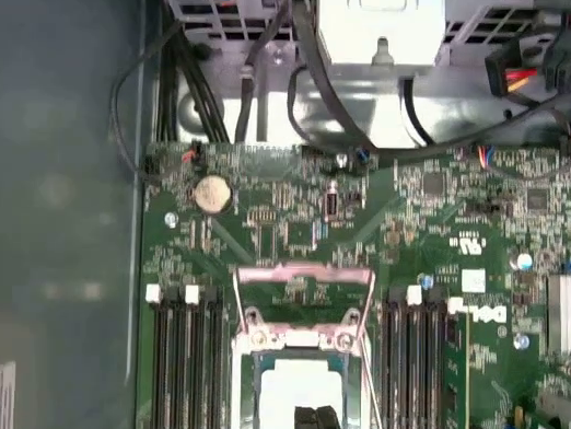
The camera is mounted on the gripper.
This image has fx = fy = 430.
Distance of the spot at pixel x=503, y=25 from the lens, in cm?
Roughly 23.5 cm from the viewpoint.
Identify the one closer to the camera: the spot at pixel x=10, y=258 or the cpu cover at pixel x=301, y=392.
Looks like the spot at pixel x=10, y=258.
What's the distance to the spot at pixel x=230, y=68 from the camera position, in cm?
Somewhere near 27.1 cm.
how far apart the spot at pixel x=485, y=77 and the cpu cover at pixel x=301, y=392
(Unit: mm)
About 212 mm, straight-line.
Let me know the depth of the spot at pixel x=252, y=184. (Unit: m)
Approximately 0.245 m.
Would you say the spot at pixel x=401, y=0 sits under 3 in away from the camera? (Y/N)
N.
